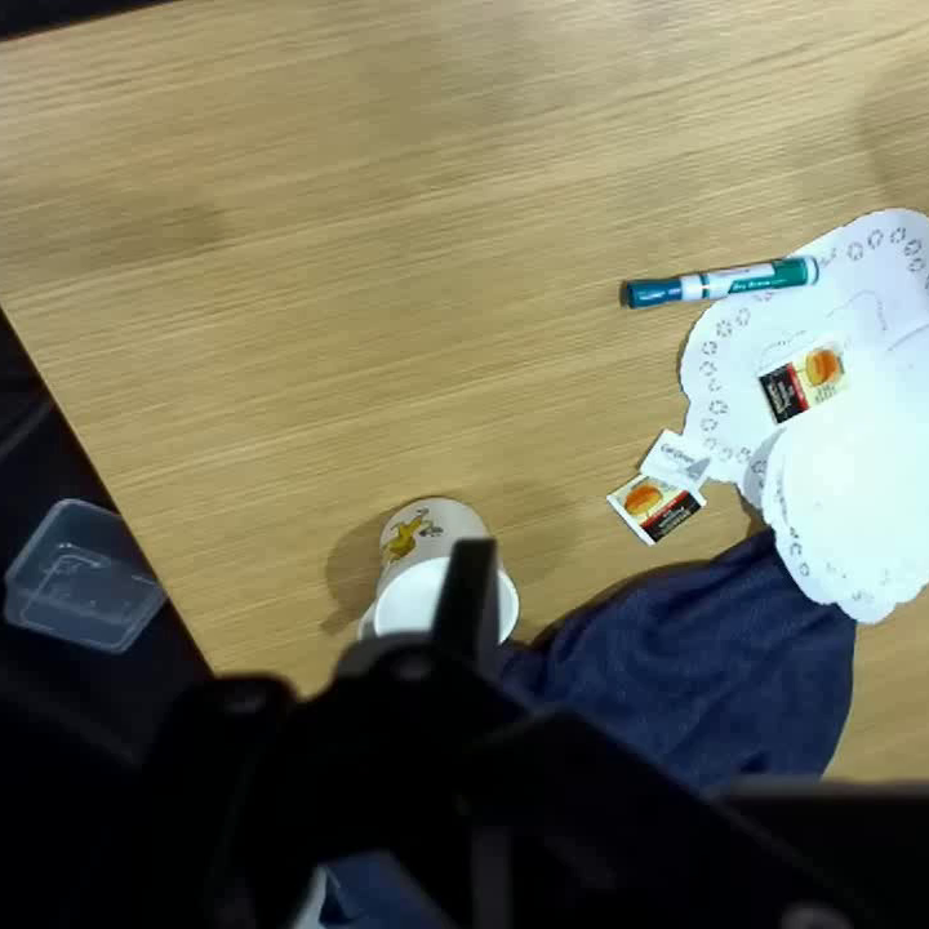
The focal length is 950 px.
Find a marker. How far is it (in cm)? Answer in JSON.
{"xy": [721, 281], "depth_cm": 61.6}
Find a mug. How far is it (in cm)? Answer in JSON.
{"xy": [426, 534], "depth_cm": 61.3}
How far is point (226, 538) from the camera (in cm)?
64.5
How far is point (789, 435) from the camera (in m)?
0.706
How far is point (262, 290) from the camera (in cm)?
56.8
